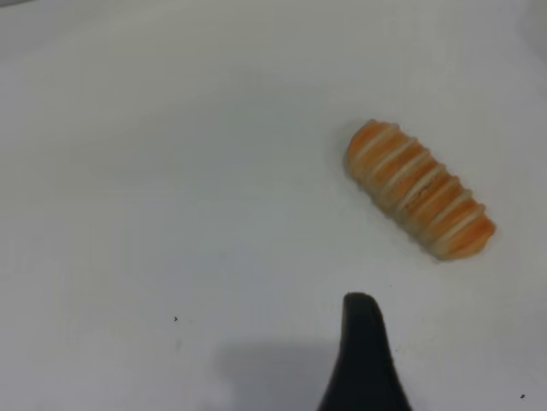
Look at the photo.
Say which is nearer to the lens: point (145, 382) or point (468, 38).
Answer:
point (145, 382)
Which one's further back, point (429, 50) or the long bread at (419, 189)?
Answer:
point (429, 50)
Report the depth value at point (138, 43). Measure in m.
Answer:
roughly 0.551 m
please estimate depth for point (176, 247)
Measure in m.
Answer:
roughly 0.482 m
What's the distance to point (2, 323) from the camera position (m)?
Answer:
roughly 0.465 m
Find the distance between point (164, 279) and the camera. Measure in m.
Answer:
roughly 0.474 m
